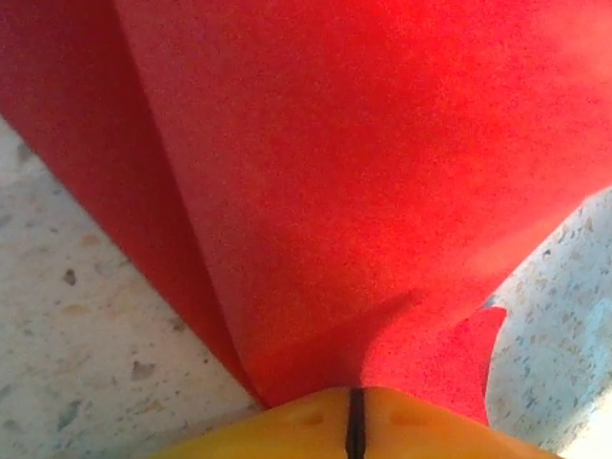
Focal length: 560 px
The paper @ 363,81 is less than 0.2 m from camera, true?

Yes.

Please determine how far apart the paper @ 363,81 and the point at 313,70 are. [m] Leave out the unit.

0.008

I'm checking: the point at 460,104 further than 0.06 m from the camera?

Yes.

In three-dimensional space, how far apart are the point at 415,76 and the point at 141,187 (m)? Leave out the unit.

0.041

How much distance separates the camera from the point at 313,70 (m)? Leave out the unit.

0.069

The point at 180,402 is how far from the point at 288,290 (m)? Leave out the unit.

0.020

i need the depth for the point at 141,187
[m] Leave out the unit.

0.062

